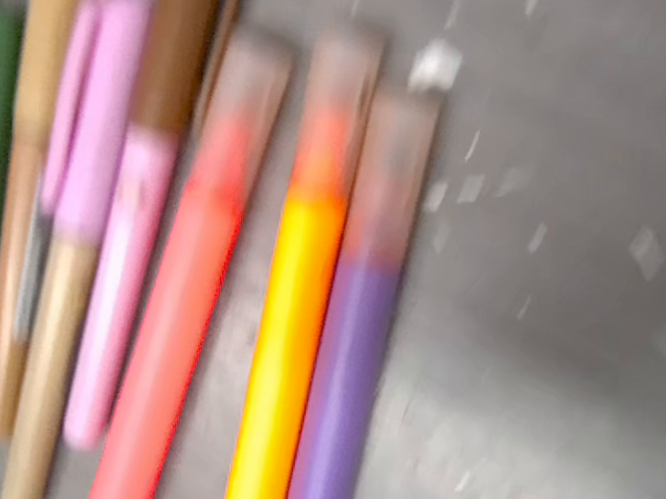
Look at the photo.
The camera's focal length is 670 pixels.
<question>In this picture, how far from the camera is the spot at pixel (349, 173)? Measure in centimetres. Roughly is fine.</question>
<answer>16 cm</answer>
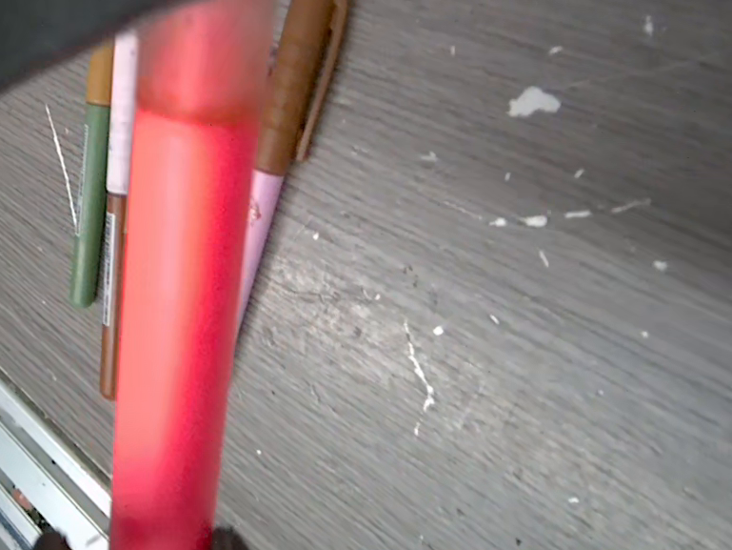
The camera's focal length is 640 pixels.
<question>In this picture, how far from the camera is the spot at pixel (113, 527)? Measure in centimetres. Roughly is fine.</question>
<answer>9 cm</answer>
